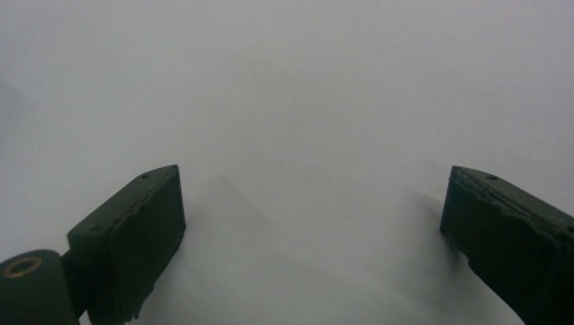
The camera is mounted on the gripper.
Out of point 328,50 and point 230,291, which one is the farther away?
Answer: point 328,50
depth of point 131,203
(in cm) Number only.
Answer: 6.8
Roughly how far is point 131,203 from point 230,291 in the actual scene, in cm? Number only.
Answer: 4.3
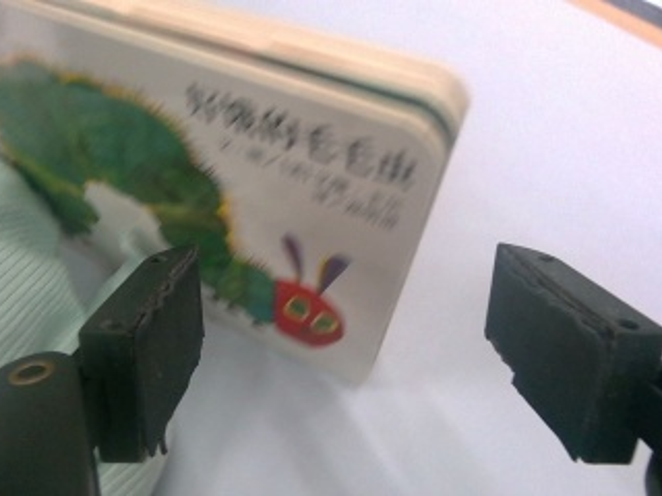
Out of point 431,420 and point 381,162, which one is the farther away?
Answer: point 431,420
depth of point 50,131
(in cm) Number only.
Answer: 11.5
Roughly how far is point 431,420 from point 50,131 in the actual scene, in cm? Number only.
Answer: 15.9
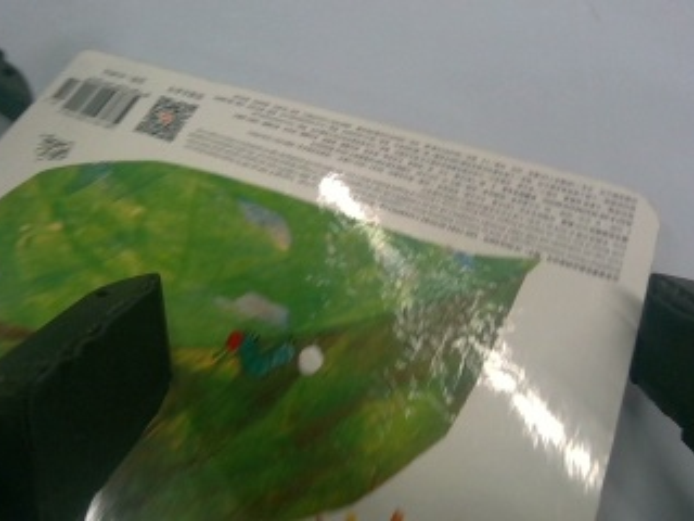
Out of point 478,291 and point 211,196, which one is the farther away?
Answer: point 211,196
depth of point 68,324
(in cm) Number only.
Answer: 7.0
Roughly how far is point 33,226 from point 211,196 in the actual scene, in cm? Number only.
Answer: 4.9
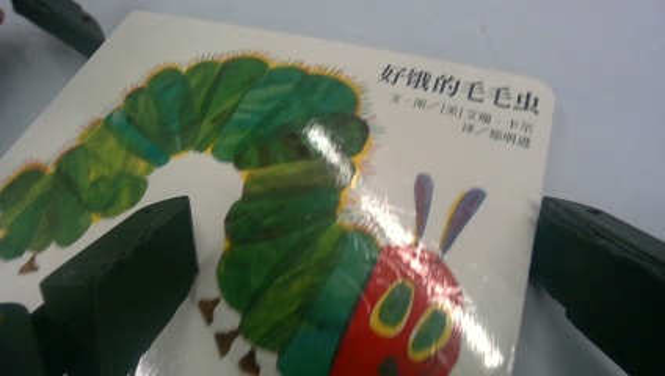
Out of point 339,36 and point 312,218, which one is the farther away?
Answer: point 339,36
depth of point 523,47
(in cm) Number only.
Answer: 13.2
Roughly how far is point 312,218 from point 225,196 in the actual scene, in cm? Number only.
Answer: 2.9
